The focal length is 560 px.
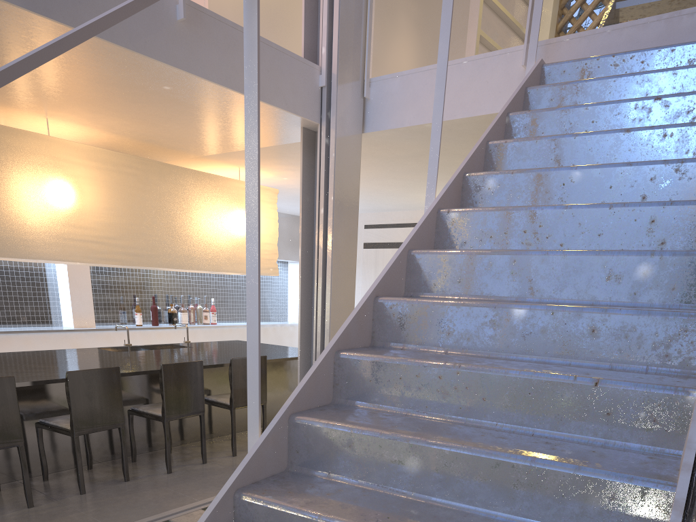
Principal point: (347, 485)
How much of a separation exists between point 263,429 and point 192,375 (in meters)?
0.46

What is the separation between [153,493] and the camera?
1932mm

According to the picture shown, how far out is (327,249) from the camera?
2023 mm

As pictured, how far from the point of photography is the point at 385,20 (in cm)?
303

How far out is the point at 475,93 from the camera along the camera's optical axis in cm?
175

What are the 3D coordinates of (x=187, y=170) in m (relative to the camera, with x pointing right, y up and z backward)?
(-0.70, 1.38, -2.44)

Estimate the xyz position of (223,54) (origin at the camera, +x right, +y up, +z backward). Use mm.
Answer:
(-351, 1216, -1574)

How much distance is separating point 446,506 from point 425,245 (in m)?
0.64

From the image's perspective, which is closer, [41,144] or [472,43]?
[41,144]

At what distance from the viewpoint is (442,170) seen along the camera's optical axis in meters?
2.55

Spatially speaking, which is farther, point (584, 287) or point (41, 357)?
point (41, 357)

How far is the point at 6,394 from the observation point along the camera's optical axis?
1.63 m

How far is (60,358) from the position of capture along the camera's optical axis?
2.35m

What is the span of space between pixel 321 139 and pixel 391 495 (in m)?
1.67

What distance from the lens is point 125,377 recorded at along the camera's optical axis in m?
2.23

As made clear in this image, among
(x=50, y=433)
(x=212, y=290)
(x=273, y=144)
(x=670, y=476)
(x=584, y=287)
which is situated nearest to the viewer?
(x=670, y=476)

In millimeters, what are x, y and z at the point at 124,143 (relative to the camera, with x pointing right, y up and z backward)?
(-921, 1414, -2308)

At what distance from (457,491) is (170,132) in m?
2.10

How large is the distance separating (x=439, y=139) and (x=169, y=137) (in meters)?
1.53

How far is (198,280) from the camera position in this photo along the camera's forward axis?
395 cm

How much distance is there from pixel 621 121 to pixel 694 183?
0.35 metres

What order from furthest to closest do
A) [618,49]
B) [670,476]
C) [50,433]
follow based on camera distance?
[50,433], [618,49], [670,476]

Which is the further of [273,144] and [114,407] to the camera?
[273,144]
